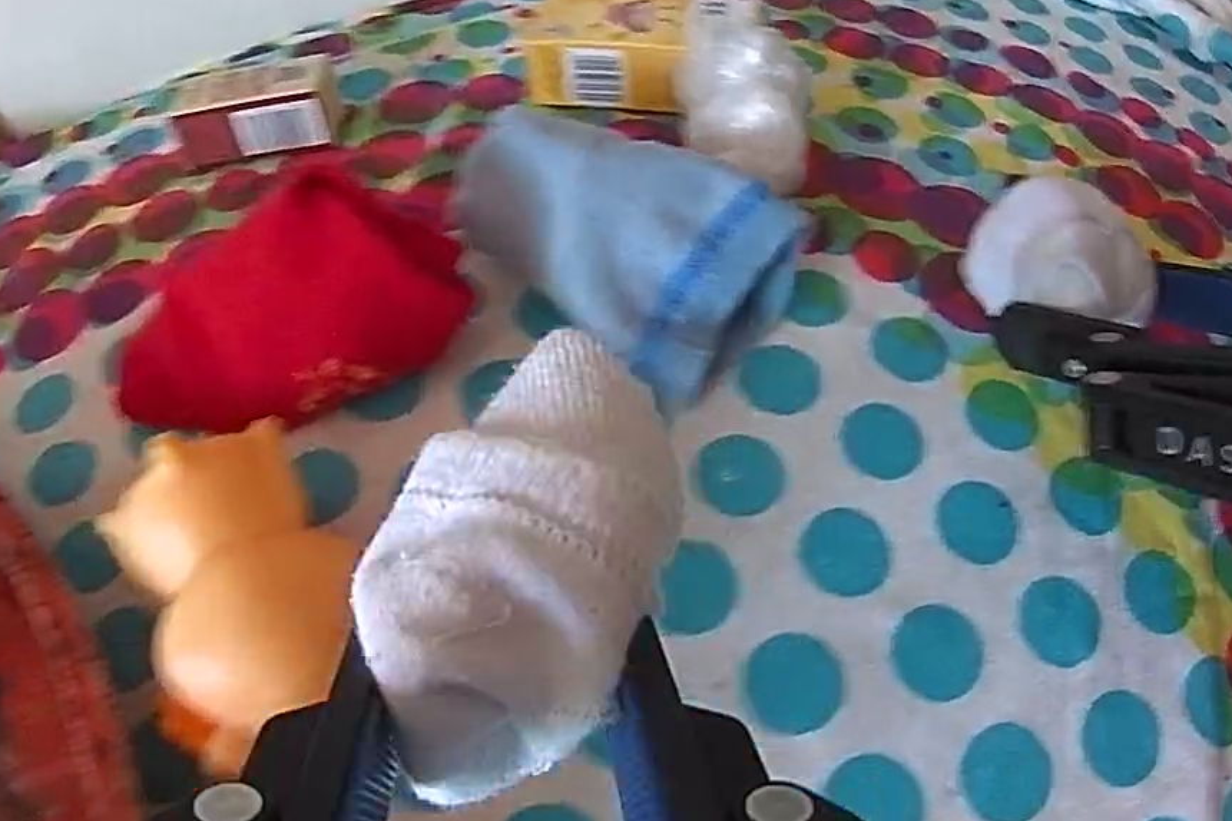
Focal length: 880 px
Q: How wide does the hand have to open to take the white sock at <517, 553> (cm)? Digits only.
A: 3.5
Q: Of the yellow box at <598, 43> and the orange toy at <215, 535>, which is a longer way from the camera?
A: yellow box
